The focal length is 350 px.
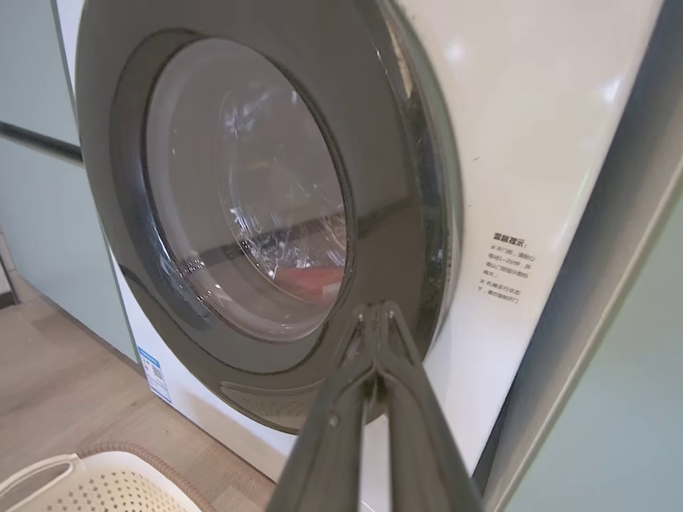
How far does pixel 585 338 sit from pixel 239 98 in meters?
0.37

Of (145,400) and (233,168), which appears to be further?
(145,400)

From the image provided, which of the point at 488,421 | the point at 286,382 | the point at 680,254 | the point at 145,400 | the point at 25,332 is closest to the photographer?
the point at 680,254

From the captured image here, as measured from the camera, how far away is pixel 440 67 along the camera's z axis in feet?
0.73

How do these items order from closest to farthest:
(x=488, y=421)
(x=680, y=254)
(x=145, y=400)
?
1. (x=680, y=254)
2. (x=488, y=421)
3. (x=145, y=400)

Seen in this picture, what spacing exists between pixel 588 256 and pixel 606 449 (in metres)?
0.17

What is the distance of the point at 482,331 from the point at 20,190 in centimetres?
92.7

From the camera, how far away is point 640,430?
23.4cm

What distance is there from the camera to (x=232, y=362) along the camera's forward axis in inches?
17.48

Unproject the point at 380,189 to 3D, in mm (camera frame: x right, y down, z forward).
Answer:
(29, -47, 248)

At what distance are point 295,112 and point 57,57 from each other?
405 millimetres

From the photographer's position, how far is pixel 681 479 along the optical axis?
229mm

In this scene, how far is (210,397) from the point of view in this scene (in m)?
0.59

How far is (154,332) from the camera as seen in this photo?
2.018ft

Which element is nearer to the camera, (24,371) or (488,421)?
(488,421)

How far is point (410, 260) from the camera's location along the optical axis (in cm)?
25.0

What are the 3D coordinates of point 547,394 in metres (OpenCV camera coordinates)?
(0.168, 0.113, 0.265)

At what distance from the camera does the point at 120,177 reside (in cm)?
46.7

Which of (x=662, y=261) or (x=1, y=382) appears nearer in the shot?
(x=662, y=261)

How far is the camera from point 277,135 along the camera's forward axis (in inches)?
13.22

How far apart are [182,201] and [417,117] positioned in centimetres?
35.5

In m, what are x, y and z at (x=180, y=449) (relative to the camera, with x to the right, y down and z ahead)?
(-0.301, 0.364, 0.668)
